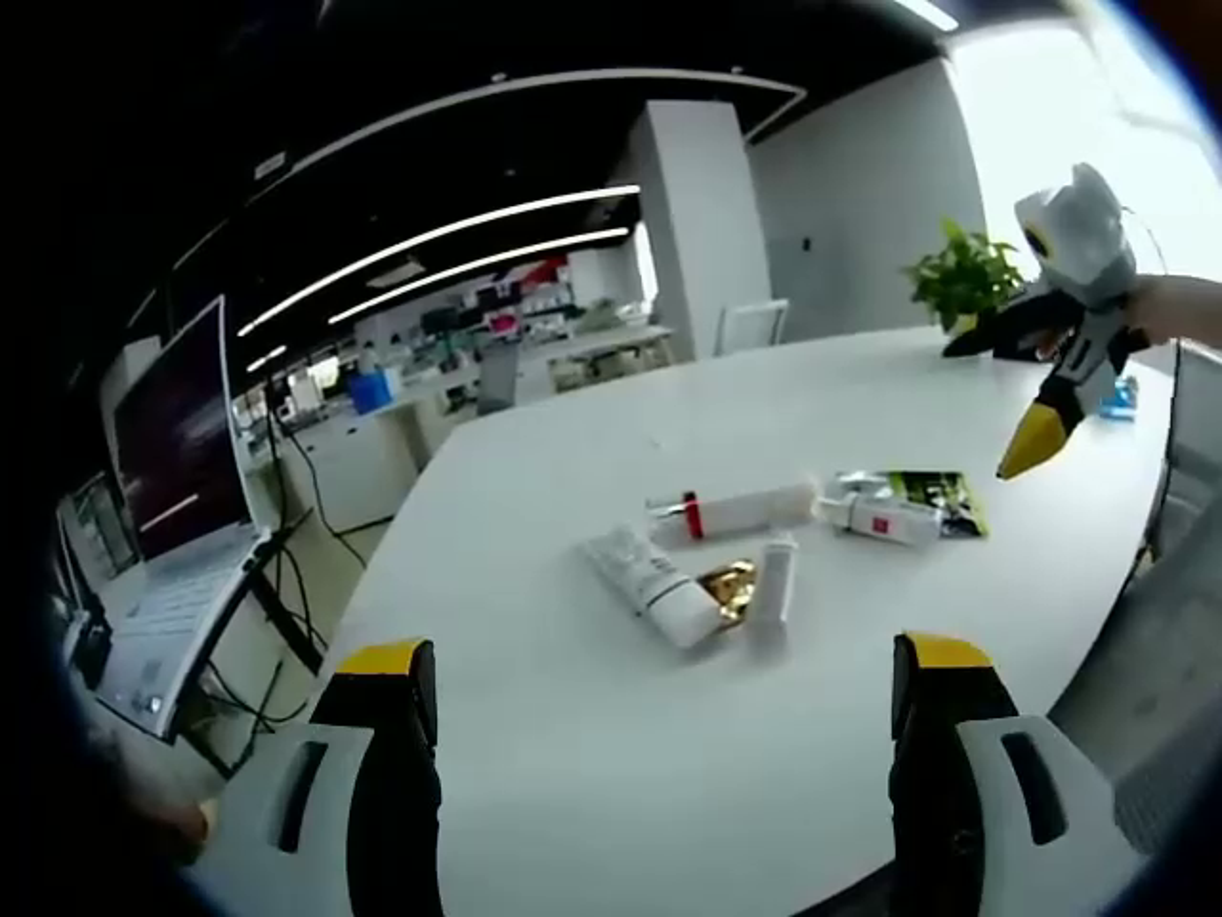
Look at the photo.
<question>would the small white tube at (659, 591) be more than 9 centimeters across
Write 1 for yes and 0 for no.</question>
<answer>0</answer>
<question>Give me the depth of the small white tube at (659, 591).</question>
<answer>27.6 centimeters</answer>
